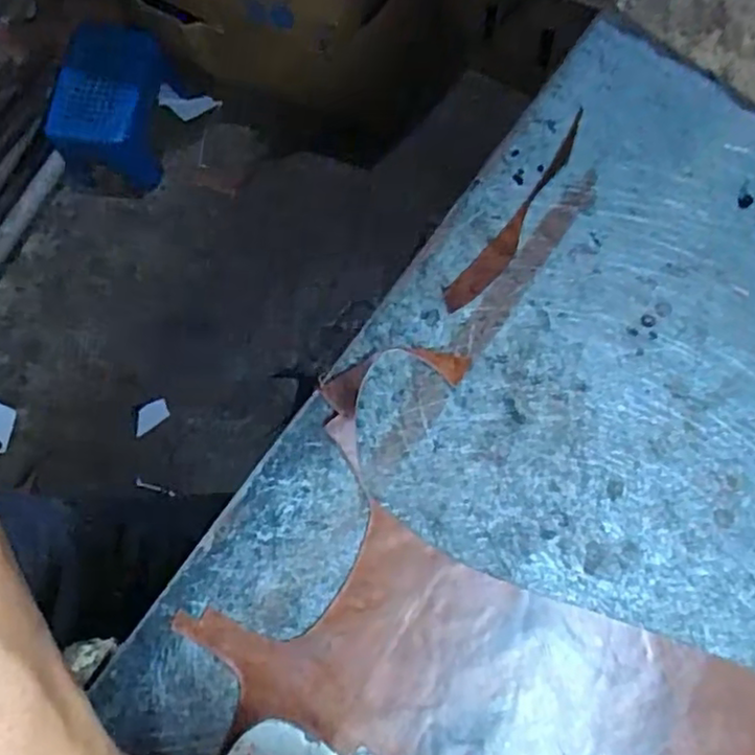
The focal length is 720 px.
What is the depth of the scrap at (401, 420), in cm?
38.6
